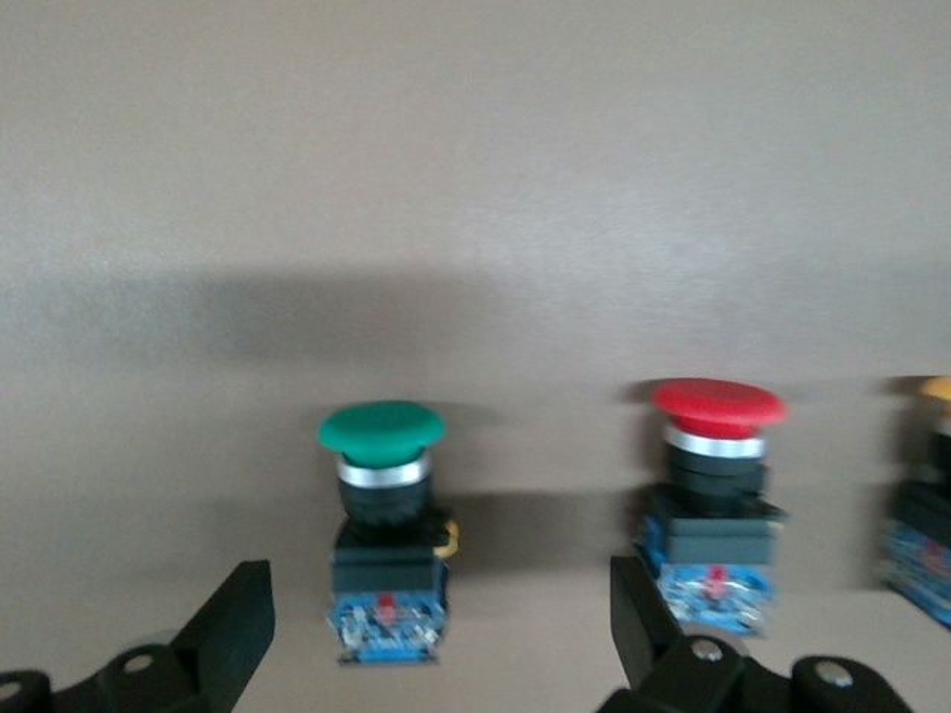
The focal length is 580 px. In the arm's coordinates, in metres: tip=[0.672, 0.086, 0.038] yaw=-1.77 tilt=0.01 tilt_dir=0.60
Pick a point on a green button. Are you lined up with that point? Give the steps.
Green button: pixel (384, 513)
Spot straight below the gripper: (444, 542)
Offset right in the picture ~ -0.018 m
Offset up in the picture ~ 0.012 m
Picture right, in the arm's axes = (cos(yaw), sin(yaw)) = (cos(-1.77), sin(-1.77)) = (-0.198, -0.980)
Picture up, in the arm's axes = (-sin(yaw), cos(yaw)) = (0.980, -0.198)
Move = offset right * picture right + offset up * picture up = -0.018 * (-0.198, -0.980) + 0.012 * (0.980, -0.198) = (0.015, 0.015) m
Goal = tip + move = (0.672, 0.086) + (0.015, 0.015) = (0.687, 0.101) m
Distance to move = sqrt(0.015**2 + 0.015**2) = 0.021 m
Lined up (within 0.02 m)? 0.021 >= 0.02, so no
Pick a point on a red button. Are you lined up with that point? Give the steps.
Red button: pixel (716, 496)
Spot straight below the gripper: (444, 542)
Offset right in the picture ~ 0.085 m
Offset up in the picture ~ 0.015 m
Picture right, in the arm's axes = (cos(yaw), sin(yaw)) = (cos(-1.77), sin(-1.77)) = (-0.198, -0.980)
Picture up, in the arm's axes = (-sin(yaw), cos(yaw)) = (0.980, -0.198)
Move = offset right * picture right + offset up * picture up = 0.085 * (-0.198, -0.980) + 0.015 * (0.980, -0.198) = (-0.002, -0.086) m
Goal = tip + move = (0.672, 0.086) + (-0.002, -0.086) = (0.670, 0.000) m
Distance to move = sqrt((-0.002)**2 + (-0.086)**2) = 0.086 m
Lined up (within 0.02 m)? 0.086 >= 0.02, so no
